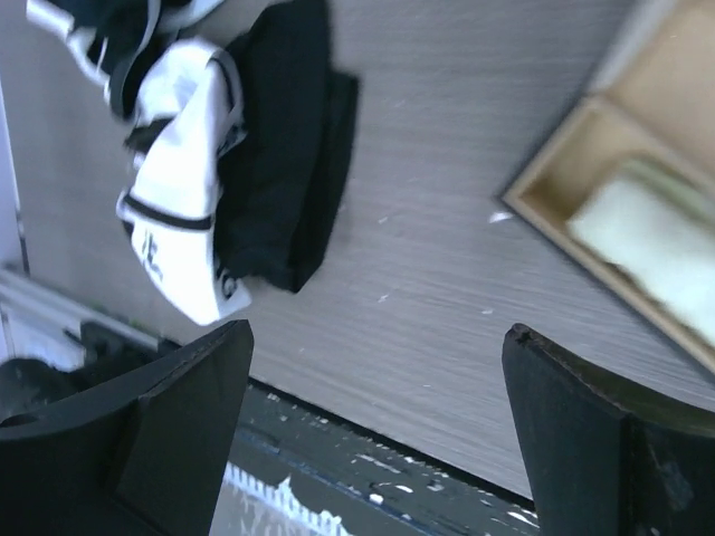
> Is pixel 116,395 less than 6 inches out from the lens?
Yes
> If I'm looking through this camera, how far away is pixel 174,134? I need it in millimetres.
327 millimetres
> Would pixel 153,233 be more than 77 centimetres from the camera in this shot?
No
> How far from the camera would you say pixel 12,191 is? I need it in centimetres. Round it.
64 centimetres
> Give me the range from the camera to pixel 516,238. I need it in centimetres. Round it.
29 centimetres
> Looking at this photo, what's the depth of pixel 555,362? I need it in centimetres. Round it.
10 centimetres
